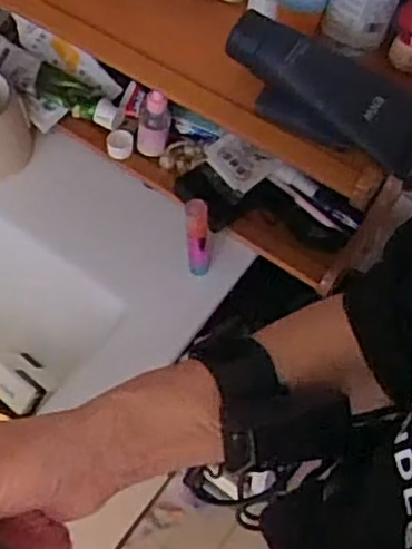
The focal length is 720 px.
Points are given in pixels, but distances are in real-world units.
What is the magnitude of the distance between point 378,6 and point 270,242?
0.238 meters

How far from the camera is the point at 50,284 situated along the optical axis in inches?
28.43

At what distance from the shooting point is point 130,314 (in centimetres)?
67.9

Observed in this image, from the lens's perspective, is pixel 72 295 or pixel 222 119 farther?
pixel 72 295

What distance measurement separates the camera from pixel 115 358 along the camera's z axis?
67.7 cm

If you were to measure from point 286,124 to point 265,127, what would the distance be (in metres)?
0.018

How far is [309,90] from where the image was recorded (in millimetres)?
545

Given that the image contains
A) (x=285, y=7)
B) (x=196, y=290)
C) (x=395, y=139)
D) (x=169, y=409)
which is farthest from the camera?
(x=196, y=290)

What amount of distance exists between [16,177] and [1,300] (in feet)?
0.427

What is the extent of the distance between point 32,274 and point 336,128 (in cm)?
35.0

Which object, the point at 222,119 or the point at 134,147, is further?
the point at 134,147

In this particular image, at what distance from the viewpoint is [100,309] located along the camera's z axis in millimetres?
688

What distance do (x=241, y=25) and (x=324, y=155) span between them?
120mm

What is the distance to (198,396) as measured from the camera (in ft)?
1.264

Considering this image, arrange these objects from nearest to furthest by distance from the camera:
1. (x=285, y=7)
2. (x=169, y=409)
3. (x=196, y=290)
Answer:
(x=169, y=409), (x=285, y=7), (x=196, y=290)

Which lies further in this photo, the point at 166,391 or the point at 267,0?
the point at 267,0

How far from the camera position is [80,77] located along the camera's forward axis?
770mm

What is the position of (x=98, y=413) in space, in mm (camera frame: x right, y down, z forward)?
(-53, 69, 364)

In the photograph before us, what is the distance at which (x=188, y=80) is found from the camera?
0.594m

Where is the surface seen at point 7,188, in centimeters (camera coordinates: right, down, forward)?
(-21.0, -9.0, 75.0)

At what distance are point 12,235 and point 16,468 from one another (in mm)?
429

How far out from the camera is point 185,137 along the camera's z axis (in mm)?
752

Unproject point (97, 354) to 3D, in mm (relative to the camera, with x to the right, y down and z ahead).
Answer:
(-102, 75, 684)
